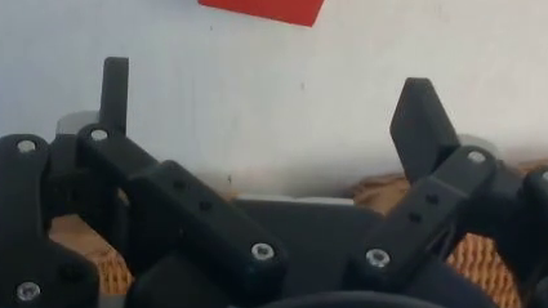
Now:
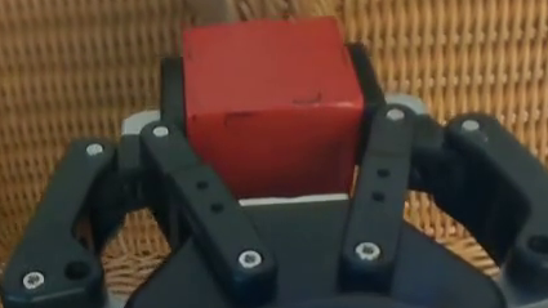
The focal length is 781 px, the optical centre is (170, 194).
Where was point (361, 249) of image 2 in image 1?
moved
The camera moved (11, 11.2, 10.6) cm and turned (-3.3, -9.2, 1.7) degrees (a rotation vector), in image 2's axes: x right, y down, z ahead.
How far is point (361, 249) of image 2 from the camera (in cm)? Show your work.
Match in image 1: it moved, so can't triangulate
Depth ≈ 13.7 cm
